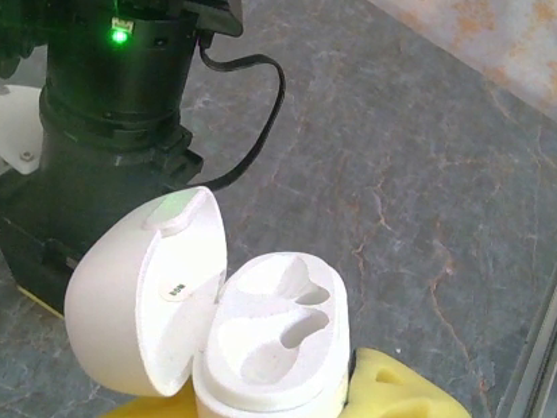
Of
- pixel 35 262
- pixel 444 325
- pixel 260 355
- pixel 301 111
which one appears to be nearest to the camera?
pixel 260 355

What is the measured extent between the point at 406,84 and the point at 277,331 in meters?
0.57

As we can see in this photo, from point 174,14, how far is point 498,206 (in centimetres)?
41.8

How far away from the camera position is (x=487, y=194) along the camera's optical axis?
0.52 metres

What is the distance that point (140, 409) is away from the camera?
2.83 inches

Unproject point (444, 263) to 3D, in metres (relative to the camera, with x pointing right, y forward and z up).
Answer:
(0.136, 0.439, -0.045)

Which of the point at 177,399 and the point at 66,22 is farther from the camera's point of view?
the point at 66,22

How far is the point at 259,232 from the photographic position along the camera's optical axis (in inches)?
15.72

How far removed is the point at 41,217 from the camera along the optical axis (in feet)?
0.76

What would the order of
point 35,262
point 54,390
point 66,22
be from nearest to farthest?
point 66,22
point 35,262
point 54,390

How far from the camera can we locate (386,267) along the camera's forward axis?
416 mm

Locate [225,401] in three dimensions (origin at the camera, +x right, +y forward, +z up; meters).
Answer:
(-0.006, 0.065, -0.023)

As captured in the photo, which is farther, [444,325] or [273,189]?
[273,189]

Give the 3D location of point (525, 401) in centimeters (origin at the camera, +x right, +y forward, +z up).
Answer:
(17.4, 37.9, -13.5)

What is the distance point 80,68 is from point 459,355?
1.053 ft

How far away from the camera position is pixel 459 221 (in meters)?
0.48

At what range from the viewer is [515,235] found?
0.49 metres

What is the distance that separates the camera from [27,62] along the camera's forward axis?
1.413 feet

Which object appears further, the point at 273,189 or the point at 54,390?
the point at 273,189

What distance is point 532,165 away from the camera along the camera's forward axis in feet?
1.89

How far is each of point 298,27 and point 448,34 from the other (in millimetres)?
243

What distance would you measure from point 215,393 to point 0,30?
0.540 feet

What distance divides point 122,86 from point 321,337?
0.15 metres
